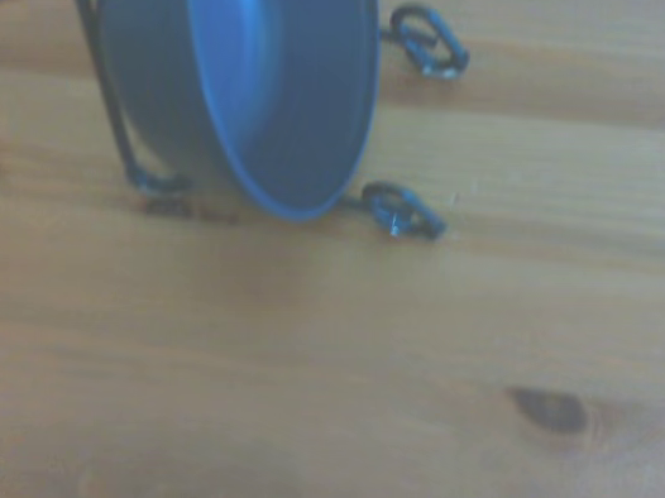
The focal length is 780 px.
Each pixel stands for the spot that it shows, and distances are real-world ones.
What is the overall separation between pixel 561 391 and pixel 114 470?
15.7 cm

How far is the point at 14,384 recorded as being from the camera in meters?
0.276

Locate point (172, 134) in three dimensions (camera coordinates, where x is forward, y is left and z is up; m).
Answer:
(0.229, 0.047, 0.034)

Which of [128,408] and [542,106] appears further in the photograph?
[542,106]

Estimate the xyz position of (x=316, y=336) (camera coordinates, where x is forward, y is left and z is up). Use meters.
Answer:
(0.285, 0.006, -0.032)

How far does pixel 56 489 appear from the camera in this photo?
10.31 inches

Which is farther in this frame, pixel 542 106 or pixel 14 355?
pixel 542 106

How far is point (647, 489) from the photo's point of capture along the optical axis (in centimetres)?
26.7

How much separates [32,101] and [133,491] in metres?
0.164

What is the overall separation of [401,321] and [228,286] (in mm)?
66

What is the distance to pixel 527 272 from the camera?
11.62 inches

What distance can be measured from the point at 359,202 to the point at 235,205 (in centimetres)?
4.9

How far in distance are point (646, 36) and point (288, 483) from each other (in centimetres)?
23.5

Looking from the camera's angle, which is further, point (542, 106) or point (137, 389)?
point (542, 106)

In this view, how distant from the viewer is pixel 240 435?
0.890 feet

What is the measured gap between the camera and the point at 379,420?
274 millimetres

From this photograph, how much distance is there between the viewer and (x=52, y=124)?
31.5 centimetres

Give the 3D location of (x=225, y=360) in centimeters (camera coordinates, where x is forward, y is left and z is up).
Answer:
(28.1, 3.9, -4.1)

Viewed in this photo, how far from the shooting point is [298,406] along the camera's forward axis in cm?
27.5

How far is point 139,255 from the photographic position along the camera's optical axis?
0.969 feet

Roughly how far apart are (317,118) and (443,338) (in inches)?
3.76
